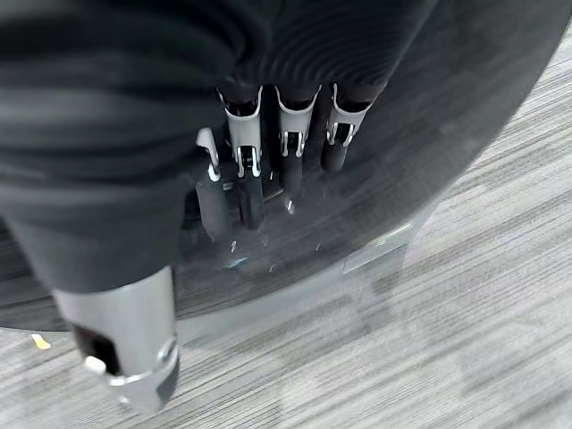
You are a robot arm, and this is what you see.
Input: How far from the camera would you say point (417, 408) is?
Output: 18.7 in
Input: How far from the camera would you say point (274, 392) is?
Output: 20.4 in
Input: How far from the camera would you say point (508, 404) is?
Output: 18.0 in
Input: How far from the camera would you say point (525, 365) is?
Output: 18.7 in
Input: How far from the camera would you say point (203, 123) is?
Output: 2.5 in
